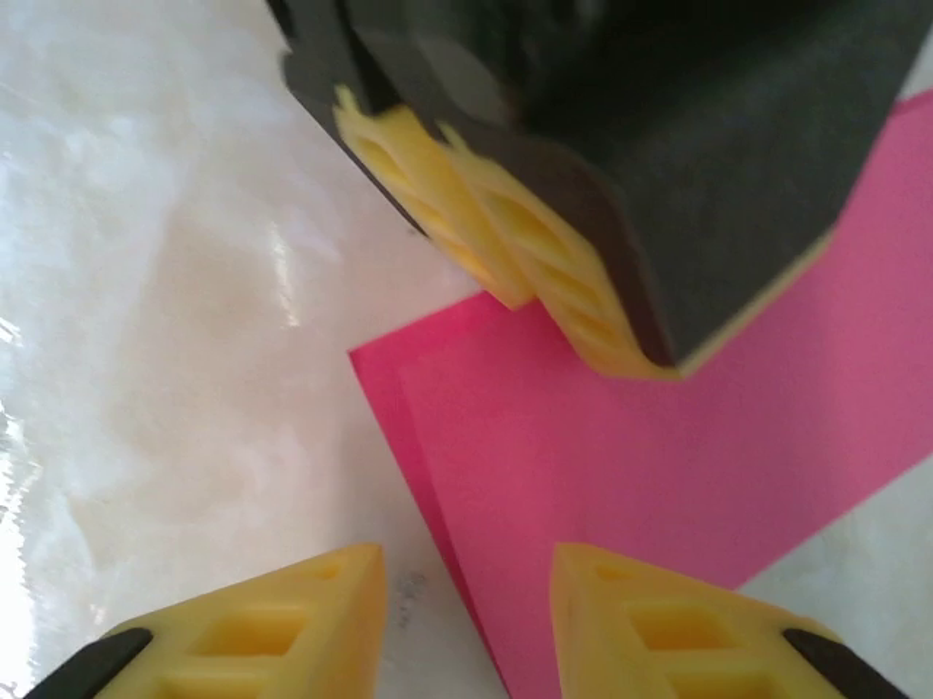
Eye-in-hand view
The remaining forward travel before the fingers are even with the pink paper at (701, 476) is 1.7 inches.
Compared with the fingertips, the pink paper at (701, 476) sits off to the side by 2.2 inches to the right.
